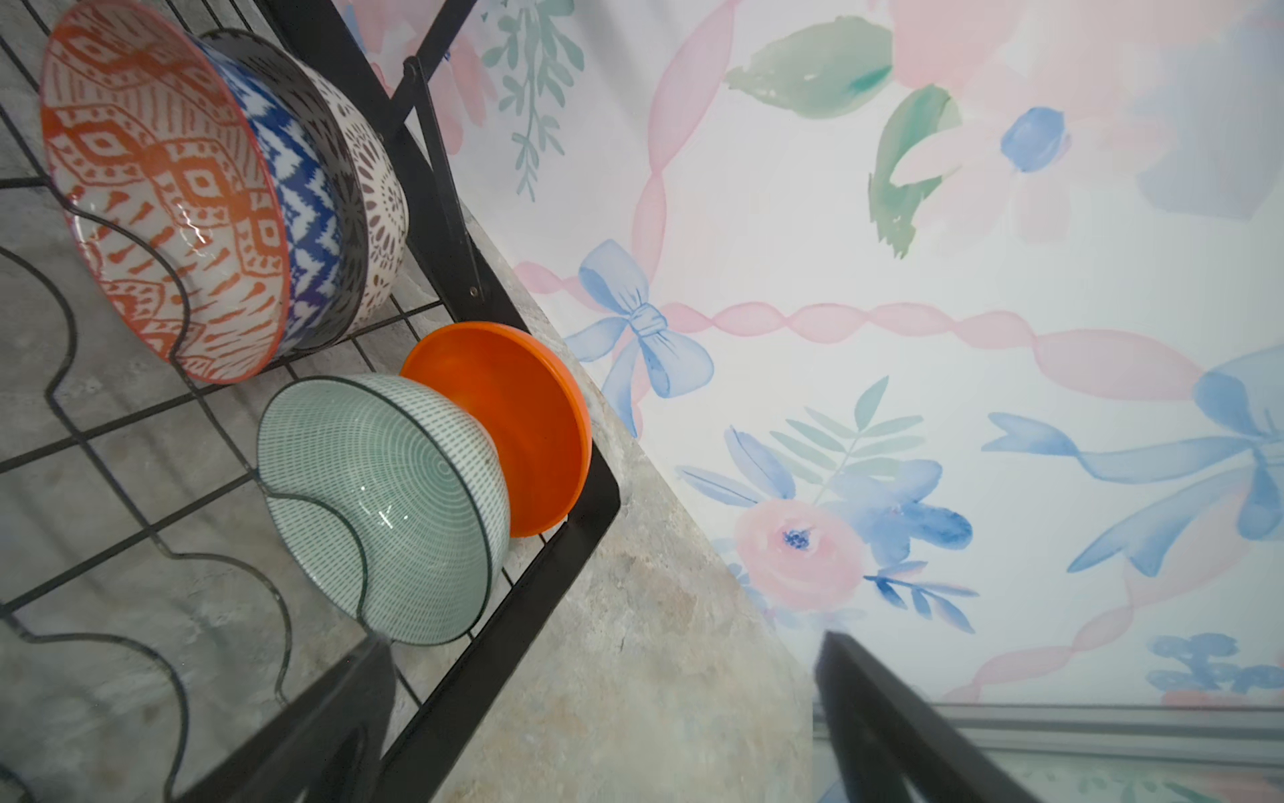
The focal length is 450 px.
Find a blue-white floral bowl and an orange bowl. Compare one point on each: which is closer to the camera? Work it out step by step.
Blue-white floral bowl: at (301, 182), depth ≈ 15.0 cm
Orange bowl: at (483, 363), depth ≈ 22.8 cm
Depths: 15.0 < 22.8
Closer: blue-white floral bowl
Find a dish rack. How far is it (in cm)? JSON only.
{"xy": [127, 447], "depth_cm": 18.0}
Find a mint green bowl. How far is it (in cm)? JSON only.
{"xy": [372, 447], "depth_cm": 18.6}
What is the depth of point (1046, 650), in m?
0.405
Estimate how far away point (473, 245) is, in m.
0.263
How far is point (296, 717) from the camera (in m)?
0.070
